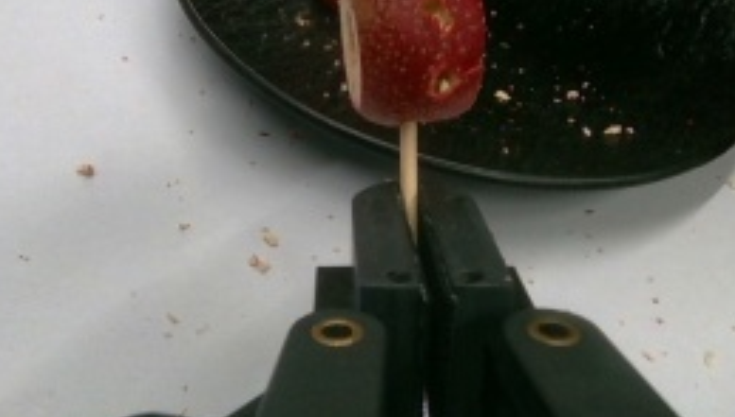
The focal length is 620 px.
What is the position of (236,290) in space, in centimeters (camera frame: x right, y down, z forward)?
(-3.2, 2.0, 14.7)

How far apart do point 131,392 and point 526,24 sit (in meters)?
0.18

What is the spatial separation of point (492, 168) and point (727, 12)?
0.14 m

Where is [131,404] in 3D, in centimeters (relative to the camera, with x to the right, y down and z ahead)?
(-4.9, 4.1, 12.6)

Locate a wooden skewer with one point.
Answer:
[404, 163]

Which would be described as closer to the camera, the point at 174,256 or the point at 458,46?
the point at 458,46

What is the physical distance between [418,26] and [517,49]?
148 mm

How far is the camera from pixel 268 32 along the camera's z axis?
0.18 metres

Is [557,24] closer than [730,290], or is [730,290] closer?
[730,290]

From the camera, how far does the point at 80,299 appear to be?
0.454 feet

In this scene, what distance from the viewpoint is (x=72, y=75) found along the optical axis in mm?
182

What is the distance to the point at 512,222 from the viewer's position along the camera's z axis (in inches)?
6.89

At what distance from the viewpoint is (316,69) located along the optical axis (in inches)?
6.98

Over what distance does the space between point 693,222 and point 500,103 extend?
6.7 cm

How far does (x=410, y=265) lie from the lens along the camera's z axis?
8.1 cm

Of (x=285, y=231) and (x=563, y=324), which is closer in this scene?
(x=563, y=324)

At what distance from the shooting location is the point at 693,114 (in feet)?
0.63

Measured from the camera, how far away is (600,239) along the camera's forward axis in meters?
0.18
